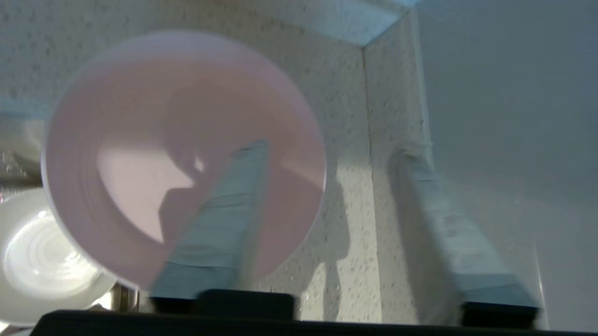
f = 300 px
Depth of the spot at 64,255 from the viewer, in cm? Roughly is fine. -> about 31 centimeters
I need to know if the spot at 33,226 is closer than 20 centimeters to the camera. -> no
how far the spot at 64,255 from the spot at 33,226
Answer in cm. Roughly is fine. -> about 4 centimeters
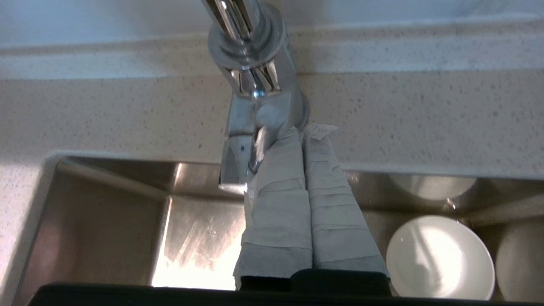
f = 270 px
Depth of the spot at 402,286 from the viewer, in cm? Roughly is fine. -> about 38 centimeters
I need to know if the spot at 434,219 is closer than 20 centimeters to the camera. -> no
how far the spot at 434,219 from the spot at 451,291
Answer in cm. Roughly is fine. -> about 9 centimeters
